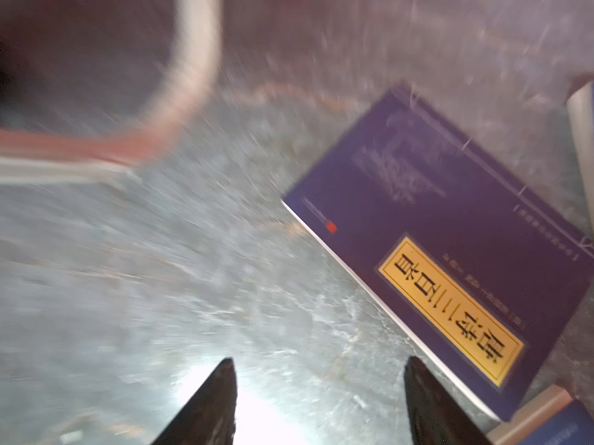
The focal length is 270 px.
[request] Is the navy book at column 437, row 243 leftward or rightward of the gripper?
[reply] right
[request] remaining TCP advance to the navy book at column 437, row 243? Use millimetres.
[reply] 101
